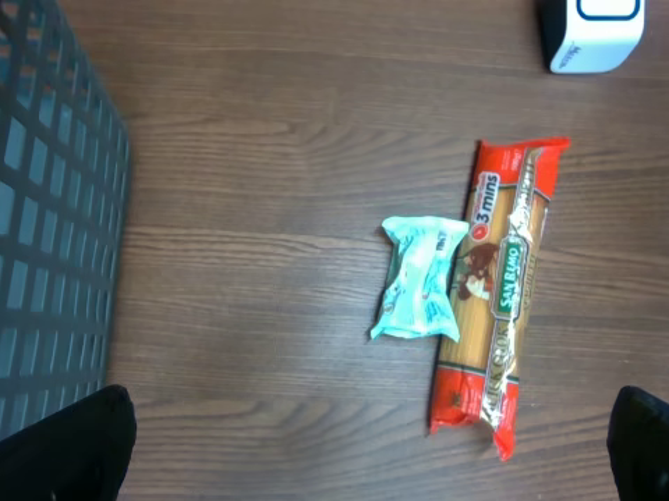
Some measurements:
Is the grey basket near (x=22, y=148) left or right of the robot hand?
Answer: Left.
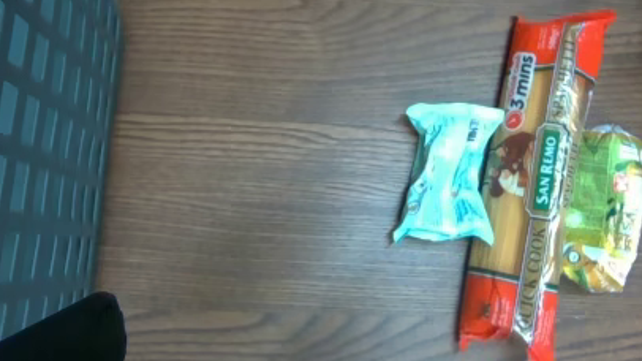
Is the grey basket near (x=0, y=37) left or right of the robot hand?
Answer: Left.
